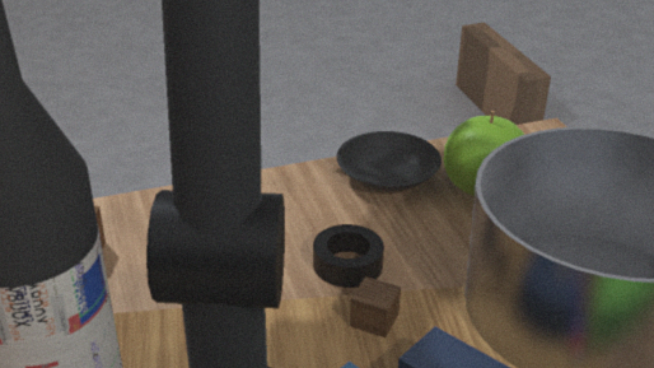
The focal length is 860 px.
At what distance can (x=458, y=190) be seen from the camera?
737mm

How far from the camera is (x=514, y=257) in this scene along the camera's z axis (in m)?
0.531

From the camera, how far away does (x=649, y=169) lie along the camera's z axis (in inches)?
24.99

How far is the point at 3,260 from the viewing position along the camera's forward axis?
1.272ft

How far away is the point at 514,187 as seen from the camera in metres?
0.643

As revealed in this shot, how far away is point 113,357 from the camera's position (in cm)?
46.8

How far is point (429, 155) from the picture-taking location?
2.484 ft

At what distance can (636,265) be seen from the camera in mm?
652
